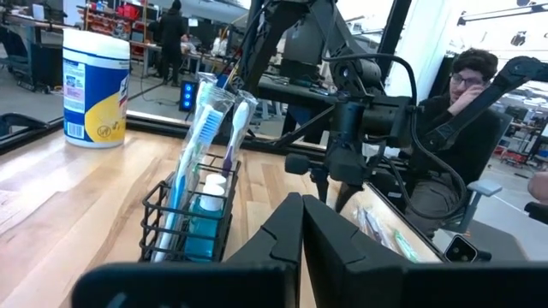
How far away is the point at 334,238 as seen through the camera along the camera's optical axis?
71mm

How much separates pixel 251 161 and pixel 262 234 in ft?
2.213

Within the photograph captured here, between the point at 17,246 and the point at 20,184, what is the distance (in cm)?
14.8

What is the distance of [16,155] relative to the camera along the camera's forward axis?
486 mm

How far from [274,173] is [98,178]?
0.377 m

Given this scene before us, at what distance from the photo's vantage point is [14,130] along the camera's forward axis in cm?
54.7

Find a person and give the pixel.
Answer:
(467, 128)

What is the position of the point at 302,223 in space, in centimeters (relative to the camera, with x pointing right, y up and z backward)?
(0.8, -2.1, -8.6)

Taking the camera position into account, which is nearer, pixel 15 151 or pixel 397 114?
pixel 397 114

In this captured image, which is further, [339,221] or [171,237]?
[171,237]

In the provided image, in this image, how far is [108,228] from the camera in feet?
1.237

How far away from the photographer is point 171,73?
14.923 ft

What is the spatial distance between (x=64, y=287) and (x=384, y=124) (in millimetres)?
444

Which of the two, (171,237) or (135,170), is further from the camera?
(135,170)

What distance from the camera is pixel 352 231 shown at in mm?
74

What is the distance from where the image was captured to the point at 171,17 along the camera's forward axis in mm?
4317

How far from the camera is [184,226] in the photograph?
30.6cm

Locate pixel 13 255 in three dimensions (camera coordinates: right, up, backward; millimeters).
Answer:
(-293, -110, -306)
